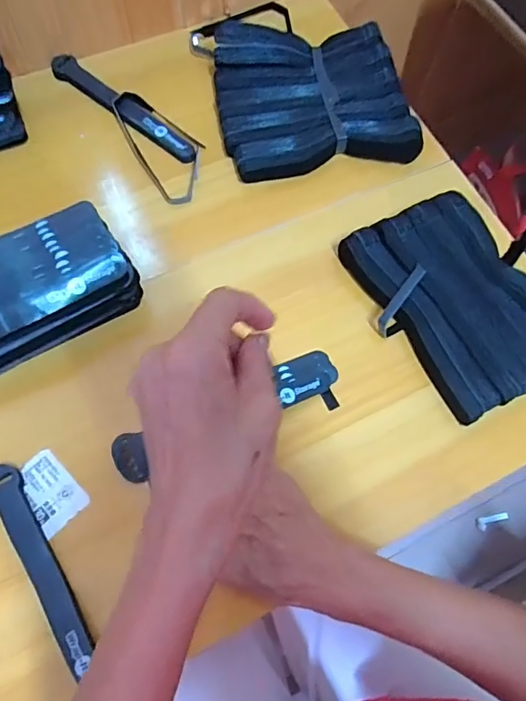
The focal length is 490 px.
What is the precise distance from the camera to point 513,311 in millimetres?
444

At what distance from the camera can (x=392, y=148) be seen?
0.522 m

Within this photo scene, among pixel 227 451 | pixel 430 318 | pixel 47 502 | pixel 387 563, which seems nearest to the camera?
pixel 227 451

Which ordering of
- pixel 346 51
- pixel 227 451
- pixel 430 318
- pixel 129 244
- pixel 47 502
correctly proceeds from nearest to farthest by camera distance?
pixel 227 451 → pixel 47 502 → pixel 430 318 → pixel 129 244 → pixel 346 51

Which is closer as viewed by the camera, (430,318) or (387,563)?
(387,563)

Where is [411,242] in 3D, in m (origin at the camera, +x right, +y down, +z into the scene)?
(0.138, -0.101, 0.459)

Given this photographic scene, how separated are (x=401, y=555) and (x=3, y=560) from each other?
0.663 metres

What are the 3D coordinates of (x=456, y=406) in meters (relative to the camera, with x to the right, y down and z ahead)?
(0.166, 0.048, 0.422)

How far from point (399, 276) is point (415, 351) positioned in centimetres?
7.0

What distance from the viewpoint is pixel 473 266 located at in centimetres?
46.1

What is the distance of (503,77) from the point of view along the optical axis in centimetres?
76.2

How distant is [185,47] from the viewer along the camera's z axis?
1.875 feet

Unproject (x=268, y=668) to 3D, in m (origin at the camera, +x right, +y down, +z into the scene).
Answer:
(0.005, 0.297, 0.460)

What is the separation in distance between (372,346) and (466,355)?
0.265 feet

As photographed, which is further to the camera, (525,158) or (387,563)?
(525,158)

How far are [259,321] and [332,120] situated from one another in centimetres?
34.1

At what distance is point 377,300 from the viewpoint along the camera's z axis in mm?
462

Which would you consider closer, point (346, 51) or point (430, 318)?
point (430, 318)

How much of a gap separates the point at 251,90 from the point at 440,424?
39.8 centimetres

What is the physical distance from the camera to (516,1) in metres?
0.619

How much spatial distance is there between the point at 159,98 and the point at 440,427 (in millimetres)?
453

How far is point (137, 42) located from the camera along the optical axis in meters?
0.570

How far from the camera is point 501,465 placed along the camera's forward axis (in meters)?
0.422
